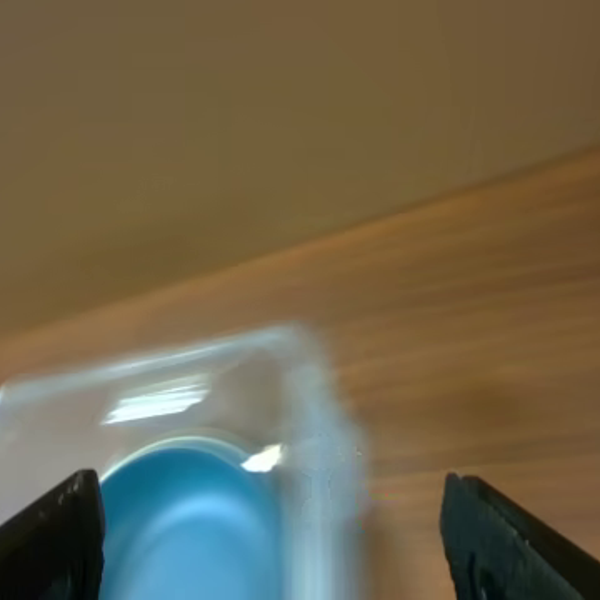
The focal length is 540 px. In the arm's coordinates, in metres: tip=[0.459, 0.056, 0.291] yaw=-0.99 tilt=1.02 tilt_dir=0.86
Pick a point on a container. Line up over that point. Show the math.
Container: at (230, 415)
Where the gripper would land: (485, 581)
Error right in the image ~ -0.186 m
Error up in the image ~ 0.129 m
Image right, in the arm's axes = (cos(yaw), sin(yaw)) = (cos(-0.99), sin(-0.99)) = (0.549, -0.836)
Image up, in the arm's axes = (-sin(yaw), cos(yaw)) = (0.836, 0.549)
Move = error right * image right + error up * image up = -0.186 * (0.549, -0.836) + 0.129 * (0.836, 0.549) = (0.006, 0.226) m
New position = tip + move = (0.459, 0.056) + (0.006, 0.226) = (0.465, 0.282) m
Distance to move = sqrt(0.006**2 + 0.226**2) = 0.226 m
Lined up before moving (within 0.02 m)? 0.226 >= 0.02, so no
